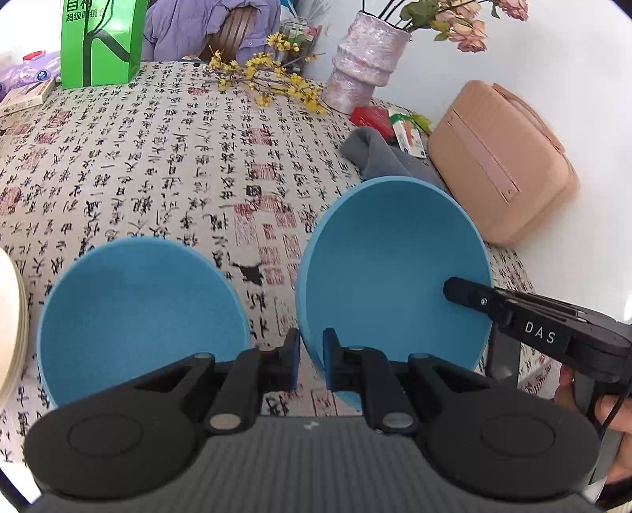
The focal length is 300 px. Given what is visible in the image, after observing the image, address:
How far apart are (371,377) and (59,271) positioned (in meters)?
0.31

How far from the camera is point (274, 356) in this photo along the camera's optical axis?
3.91 inches

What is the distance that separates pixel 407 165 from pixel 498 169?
0.17m

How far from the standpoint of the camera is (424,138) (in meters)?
0.67

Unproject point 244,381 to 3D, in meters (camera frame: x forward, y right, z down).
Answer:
(0.075, -0.019, 0.033)

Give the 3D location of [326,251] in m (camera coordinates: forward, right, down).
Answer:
(0.180, 0.008, -0.007)

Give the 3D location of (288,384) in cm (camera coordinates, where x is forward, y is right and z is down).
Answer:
(9.3, -0.8, 4.1)

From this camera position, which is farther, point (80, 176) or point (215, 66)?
point (215, 66)

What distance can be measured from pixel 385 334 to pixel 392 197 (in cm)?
9.5

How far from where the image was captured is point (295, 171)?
1.371 ft

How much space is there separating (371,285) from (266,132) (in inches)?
14.24

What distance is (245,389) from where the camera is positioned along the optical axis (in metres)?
0.07

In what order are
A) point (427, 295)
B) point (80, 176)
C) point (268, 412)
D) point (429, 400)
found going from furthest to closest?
point (80, 176)
point (268, 412)
point (427, 295)
point (429, 400)

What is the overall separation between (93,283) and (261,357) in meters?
0.16

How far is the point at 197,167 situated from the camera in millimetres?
359

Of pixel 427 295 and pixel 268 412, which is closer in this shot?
pixel 427 295

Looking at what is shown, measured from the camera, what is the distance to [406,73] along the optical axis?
0.87 metres

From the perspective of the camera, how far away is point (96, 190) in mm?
284

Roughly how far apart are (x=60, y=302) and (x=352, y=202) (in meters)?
0.20

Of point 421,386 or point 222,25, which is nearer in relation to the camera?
point 421,386

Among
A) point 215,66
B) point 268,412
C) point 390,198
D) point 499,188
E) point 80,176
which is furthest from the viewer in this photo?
point 215,66

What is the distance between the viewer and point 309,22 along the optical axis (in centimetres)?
164.8

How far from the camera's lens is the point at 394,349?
199 millimetres
